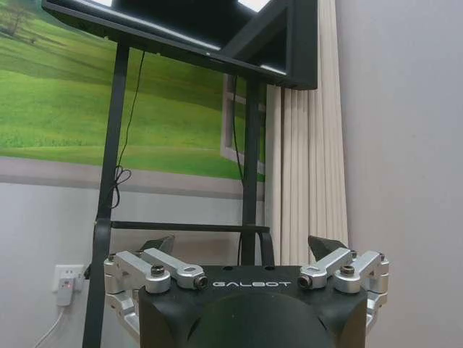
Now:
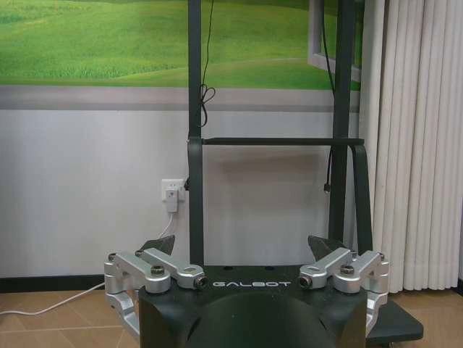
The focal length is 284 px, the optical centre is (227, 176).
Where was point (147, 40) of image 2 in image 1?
[62, 116]
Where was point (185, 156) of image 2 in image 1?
[90, 239]
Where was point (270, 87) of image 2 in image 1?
[185, 172]
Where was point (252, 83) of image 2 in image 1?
[168, 167]
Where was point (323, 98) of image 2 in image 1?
[233, 186]
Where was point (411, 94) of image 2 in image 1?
[304, 188]
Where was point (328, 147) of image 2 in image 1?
[238, 233]
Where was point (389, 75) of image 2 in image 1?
[287, 172]
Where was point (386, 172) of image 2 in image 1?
[289, 257]
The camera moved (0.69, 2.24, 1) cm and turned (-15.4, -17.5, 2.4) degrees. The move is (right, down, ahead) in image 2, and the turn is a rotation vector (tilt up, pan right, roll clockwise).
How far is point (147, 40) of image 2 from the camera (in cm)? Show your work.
Match in image 1: (62, 116)
Lens distortion: small
Corrected for the turn = (62, 116) rotated by (15.4, 17.5, -2.4) degrees = (151, 47)
Shift in y = 47 − 40 = 7 px, too small to triangulate
Estimated depth ≈ 101.3 cm
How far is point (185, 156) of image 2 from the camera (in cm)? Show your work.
Match in image 1: (90, 239)
Lens distortion: small
Corrected for the turn = (90, 239) rotated by (15.4, 17.5, -2.4) degrees = (189, 162)
Shift in y = 162 − 156 = 6 px, too small to triangulate
Estimated depth ≈ 106.9 cm
